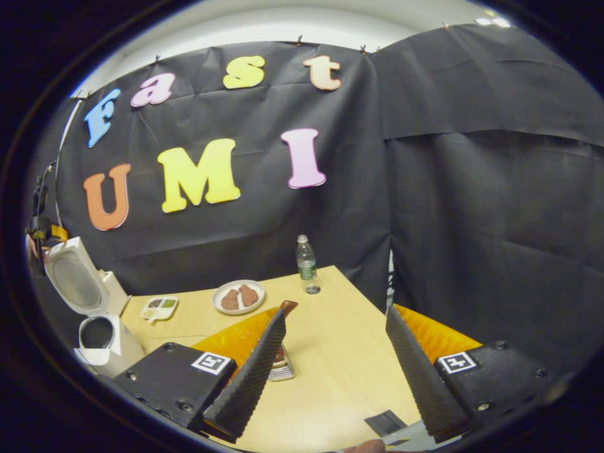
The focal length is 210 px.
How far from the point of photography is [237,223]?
2.830 ft

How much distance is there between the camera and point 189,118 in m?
0.730

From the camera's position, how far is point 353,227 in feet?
3.330

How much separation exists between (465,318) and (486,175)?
26.81 inches

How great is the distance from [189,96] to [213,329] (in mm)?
1091

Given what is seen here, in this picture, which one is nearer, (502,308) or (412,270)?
(502,308)

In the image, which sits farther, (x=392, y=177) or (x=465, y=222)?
(x=392, y=177)

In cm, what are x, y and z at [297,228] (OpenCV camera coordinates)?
(-2.2, 0.8, 93.6)

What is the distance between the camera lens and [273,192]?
88.2 cm

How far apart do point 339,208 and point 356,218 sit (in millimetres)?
105

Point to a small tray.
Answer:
[159,308]

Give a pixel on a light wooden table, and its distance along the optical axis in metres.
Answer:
(332,355), 0.400 metres

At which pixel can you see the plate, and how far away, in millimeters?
(239,297), 691 millimeters

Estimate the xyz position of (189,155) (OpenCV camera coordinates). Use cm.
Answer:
(-50.6, -34.3, 77.1)

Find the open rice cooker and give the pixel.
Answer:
(101,339)

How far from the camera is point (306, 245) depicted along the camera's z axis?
0.673m

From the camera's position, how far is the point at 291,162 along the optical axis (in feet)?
2.896

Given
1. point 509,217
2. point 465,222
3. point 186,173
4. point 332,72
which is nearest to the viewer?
point 509,217

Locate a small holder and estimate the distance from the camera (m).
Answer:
[282, 367], 0.321 m

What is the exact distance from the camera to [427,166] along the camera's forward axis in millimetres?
765

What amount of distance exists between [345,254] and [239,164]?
27.44 inches

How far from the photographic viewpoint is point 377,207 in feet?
3.342

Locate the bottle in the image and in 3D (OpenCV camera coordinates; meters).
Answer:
(306, 264), at (0.012, 0.140, 0.671)
